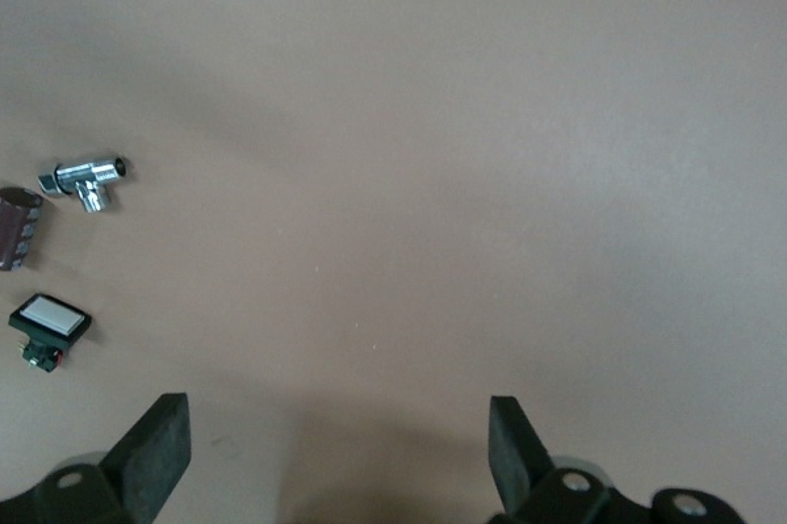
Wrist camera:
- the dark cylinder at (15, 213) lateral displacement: Left by 26 centimeters.
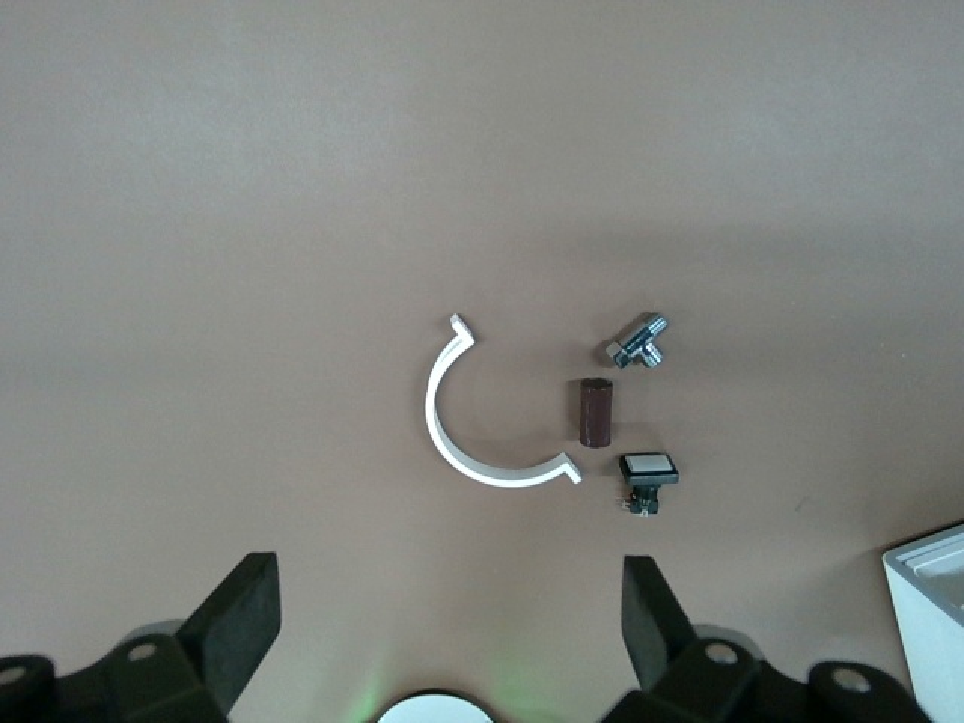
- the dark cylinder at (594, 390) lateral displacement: Right by 11 centimeters.
